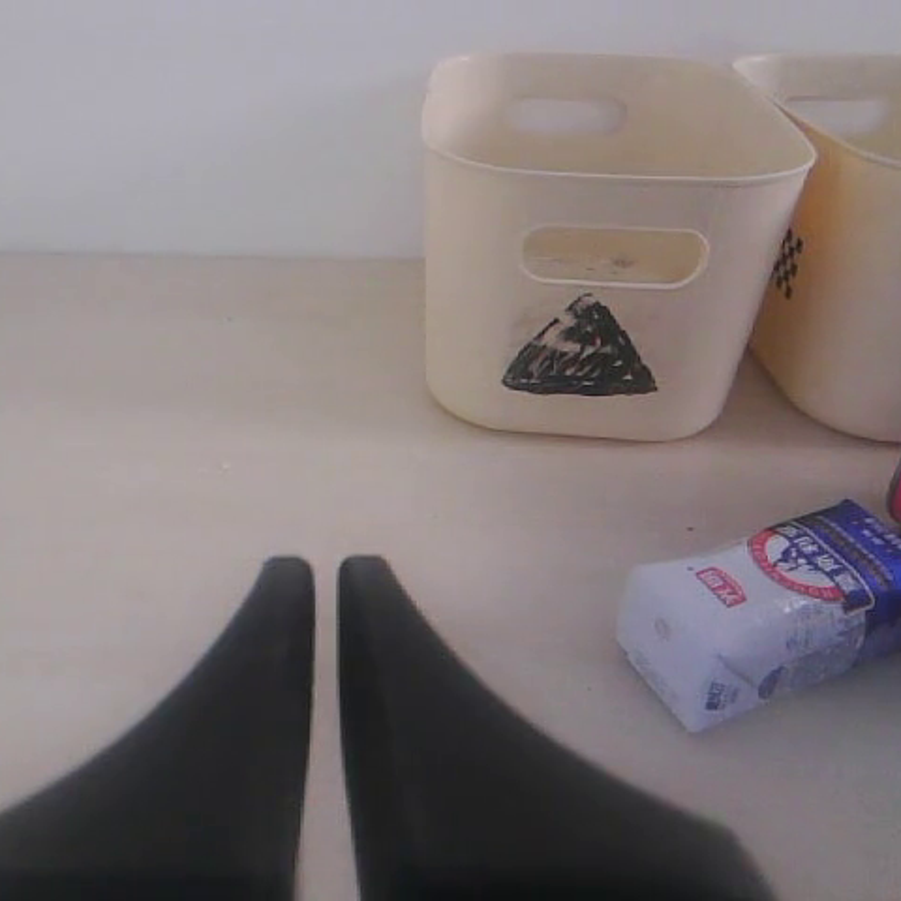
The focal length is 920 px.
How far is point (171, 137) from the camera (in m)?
0.65
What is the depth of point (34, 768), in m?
0.32
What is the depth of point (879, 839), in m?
0.30
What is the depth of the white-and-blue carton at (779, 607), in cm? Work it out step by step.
Real size ≈ 5.6 cm
Opposite edges: (752, 538), (811, 686)
Apparent size = √((811 - 752)² + (686 - 538)²) = 159 px
Depth = focal length · real size / apparent size = 920 · 5.6 / 159 = 32.4 cm
